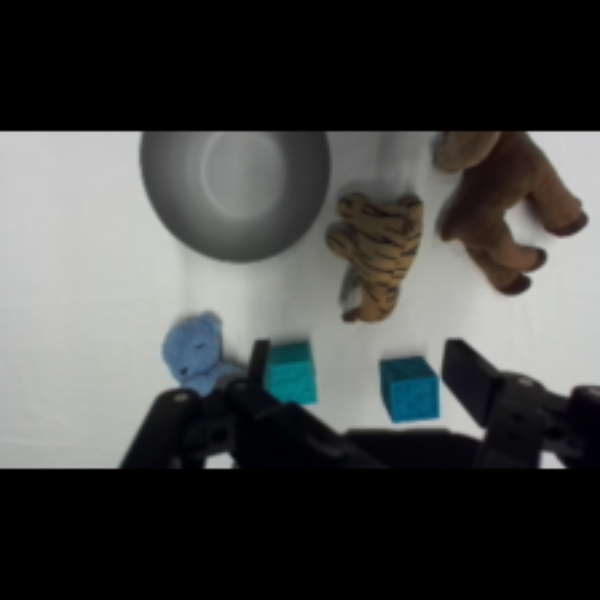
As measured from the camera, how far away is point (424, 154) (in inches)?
13.72

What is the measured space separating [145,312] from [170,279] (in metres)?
0.05

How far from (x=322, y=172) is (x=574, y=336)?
375 millimetres

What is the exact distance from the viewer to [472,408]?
125mm

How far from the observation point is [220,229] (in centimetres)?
35.8

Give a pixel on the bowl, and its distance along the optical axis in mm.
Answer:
(234,191), 359 mm

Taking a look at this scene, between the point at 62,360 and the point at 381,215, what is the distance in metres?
0.44

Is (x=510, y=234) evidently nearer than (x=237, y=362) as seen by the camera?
Yes

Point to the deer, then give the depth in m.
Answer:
[507,202], 0.314 m

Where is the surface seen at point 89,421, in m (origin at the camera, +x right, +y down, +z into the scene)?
(-0.295, 0.165, 0.452)

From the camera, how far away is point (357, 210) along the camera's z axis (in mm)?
326

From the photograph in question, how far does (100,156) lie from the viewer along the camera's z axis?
352 millimetres

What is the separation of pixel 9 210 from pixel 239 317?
11.28 inches

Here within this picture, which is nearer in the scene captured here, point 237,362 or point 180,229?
point 180,229

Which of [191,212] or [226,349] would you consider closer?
[191,212]

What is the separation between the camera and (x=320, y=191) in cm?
32.0

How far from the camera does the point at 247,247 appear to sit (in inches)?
13.45

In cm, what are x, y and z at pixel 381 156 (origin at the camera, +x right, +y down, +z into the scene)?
(8.7, -16.0, 35.0)

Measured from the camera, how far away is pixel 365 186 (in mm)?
358
